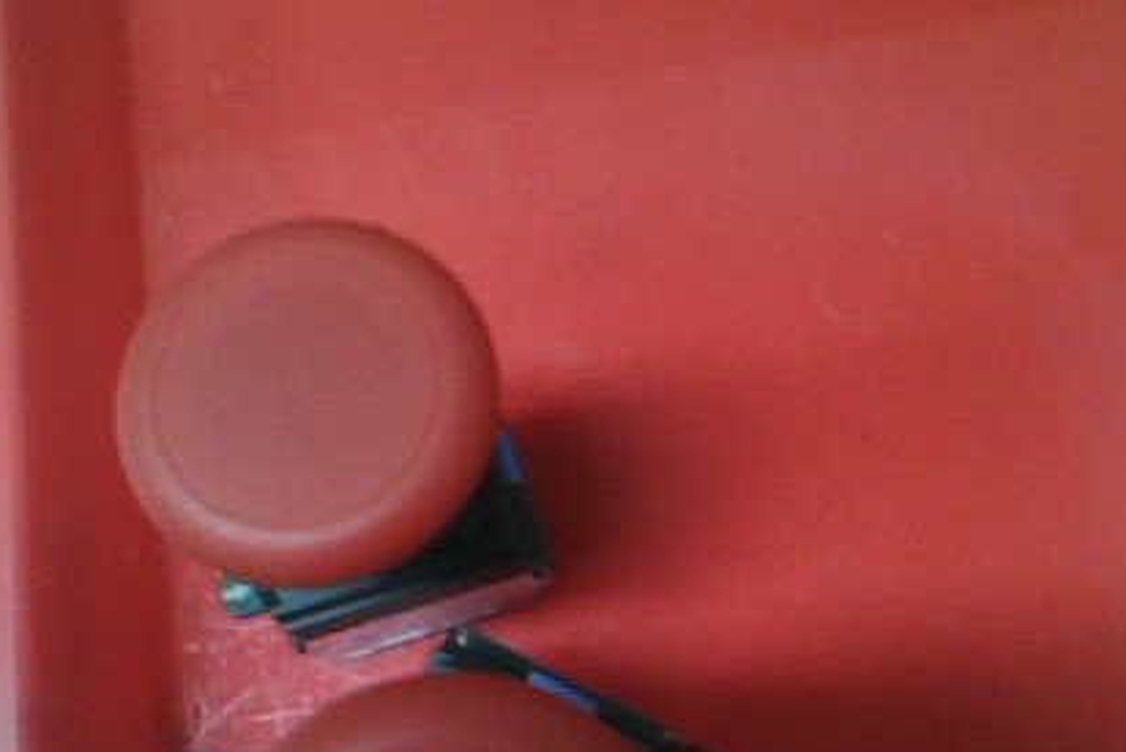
<question>Which side of the frame should the arm head for if it wants to avoid the red tray at (873,206): left or right?</question>
<answer>left</answer>
<question>For a narrow frame that holds only half the photo, right or left, which half should go in so the red cap at (310,386) is excluded?</question>
<answer>right</answer>
<question>If the red tray at (873,206) were pushed sideways toward the image's middle, would it go right or left?</question>
<answer>left</answer>
